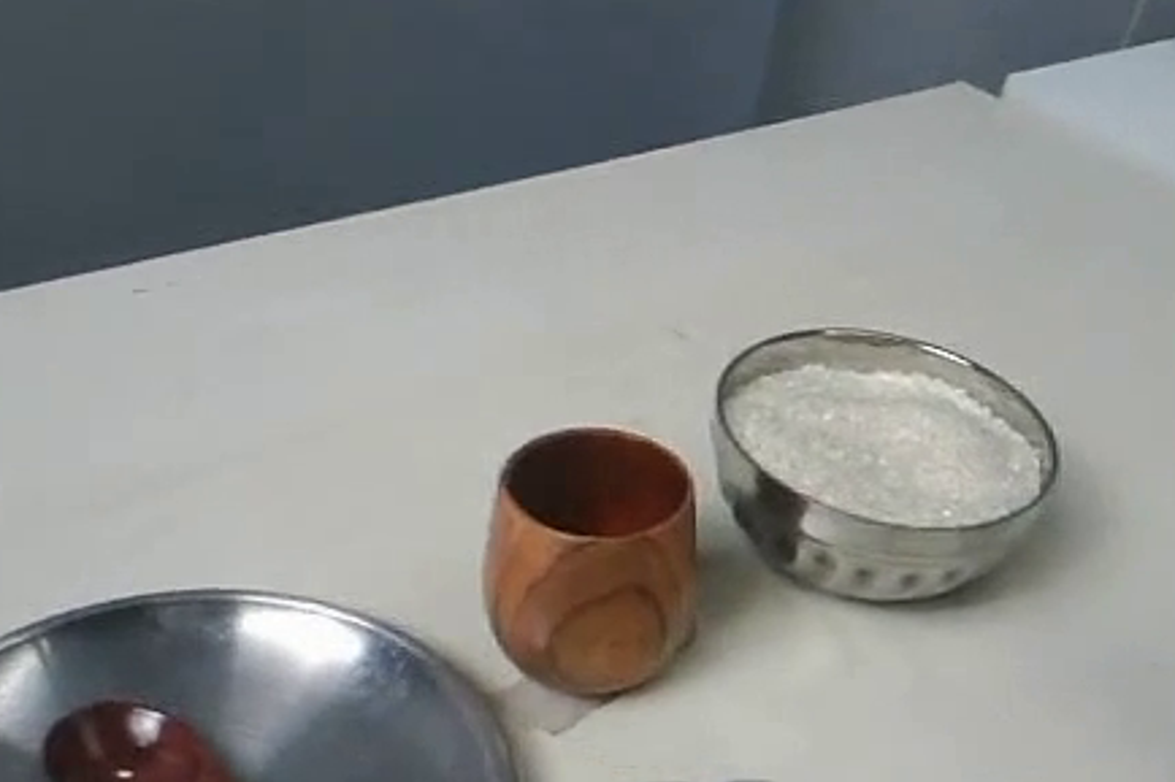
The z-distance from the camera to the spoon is 41.5 centimetres.
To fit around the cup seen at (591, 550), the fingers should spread 7.1 centimetres.
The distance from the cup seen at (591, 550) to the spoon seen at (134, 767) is 15.6 centimetres.
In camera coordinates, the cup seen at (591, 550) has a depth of 42.9 centimetres.
